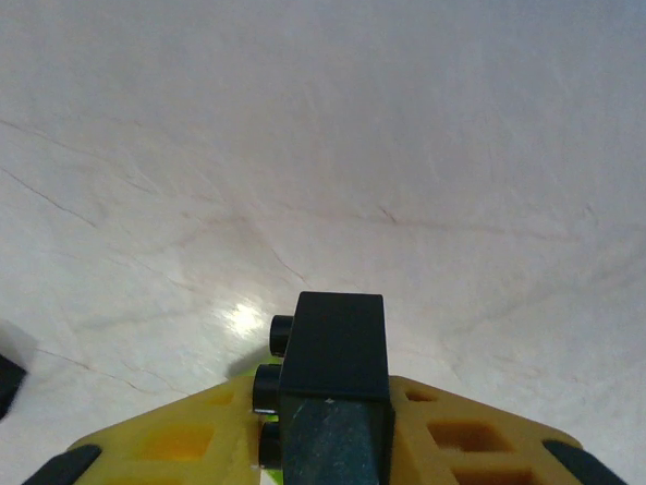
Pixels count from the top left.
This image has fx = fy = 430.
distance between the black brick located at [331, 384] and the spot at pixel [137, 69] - 127 mm
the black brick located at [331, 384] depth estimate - 72 mm
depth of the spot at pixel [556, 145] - 134 mm
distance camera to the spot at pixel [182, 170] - 152 mm
